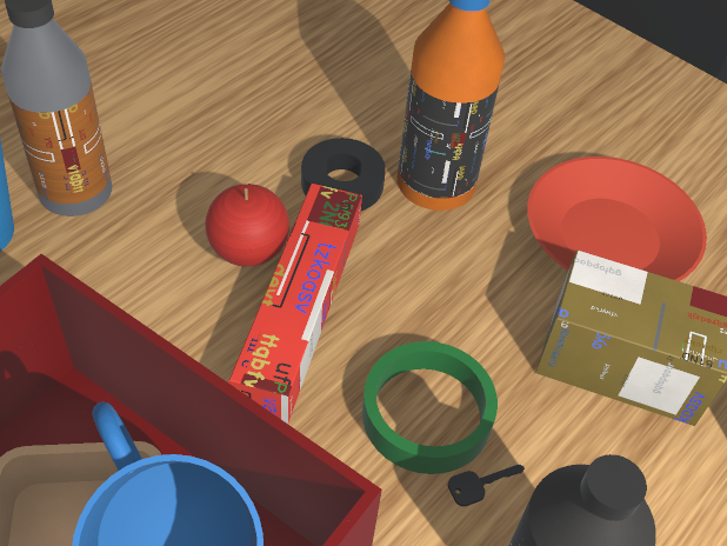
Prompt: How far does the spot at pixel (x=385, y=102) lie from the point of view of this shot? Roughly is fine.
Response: 88 centimeters

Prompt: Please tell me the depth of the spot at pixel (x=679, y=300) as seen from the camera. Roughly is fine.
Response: 67 centimeters

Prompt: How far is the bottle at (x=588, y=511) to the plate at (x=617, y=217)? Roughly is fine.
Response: 37 centimeters

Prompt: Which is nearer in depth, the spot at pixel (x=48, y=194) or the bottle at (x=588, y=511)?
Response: The bottle at (x=588, y=511)

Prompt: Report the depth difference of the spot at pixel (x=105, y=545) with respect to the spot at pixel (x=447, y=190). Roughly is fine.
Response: -27 centimeters

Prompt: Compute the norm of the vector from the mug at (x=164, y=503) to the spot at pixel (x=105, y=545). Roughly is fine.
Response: 4 centimeters

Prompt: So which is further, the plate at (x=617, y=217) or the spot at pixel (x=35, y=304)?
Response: The plate at (x=617, y=217)

